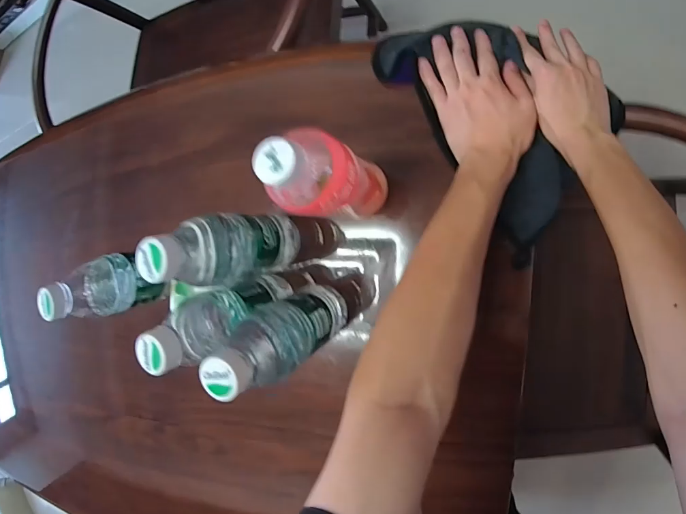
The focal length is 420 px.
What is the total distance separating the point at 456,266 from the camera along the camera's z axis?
30.8 cm

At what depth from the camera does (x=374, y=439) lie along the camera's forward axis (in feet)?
0.78

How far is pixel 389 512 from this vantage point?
0.21 meters

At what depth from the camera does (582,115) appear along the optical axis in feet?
1.09

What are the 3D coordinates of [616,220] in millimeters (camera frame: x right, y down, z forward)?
(202, -36, 268)

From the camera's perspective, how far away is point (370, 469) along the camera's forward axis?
22.5 cm

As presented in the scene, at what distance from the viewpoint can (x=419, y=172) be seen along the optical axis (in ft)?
1.46

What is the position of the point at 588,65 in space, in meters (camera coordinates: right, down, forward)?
(0.235, -0.216, 0.352)

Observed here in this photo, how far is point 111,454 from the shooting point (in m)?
0.70

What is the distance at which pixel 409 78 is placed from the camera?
0.43 metres

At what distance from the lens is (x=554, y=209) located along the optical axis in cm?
40.8

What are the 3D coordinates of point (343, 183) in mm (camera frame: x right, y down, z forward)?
(-1, -54, 305)
